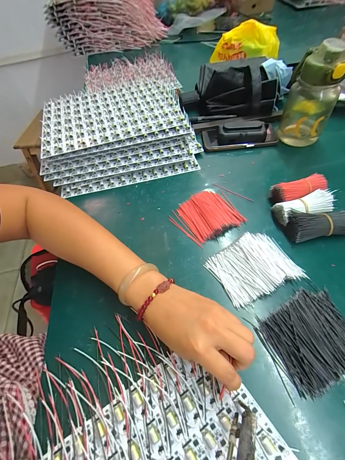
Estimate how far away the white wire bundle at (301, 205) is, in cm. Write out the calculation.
Edge pixels: (271, 211), (335, 191)
Physical span ≈ 11.1 cm
Apparent span = sqrt((335 - 271)^2 + (211 - 191)^2) = 67 px
Focal length ≈ 220 px
Depth = focal length * physical span / apparent span = 220 * 11.1 / 67 = 36.4 cm
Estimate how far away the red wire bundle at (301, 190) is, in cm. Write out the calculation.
Edge pixels: (269, 196), (327, 180)
Physical span ≈ 10.8 cm
Apparent span = sqrt((327 - 269)^2 + (196 - 180)^2) = 60 px
Depth = focal length * physical span / apparent span = 220 * 10.8 / 60 = 39.6 cm
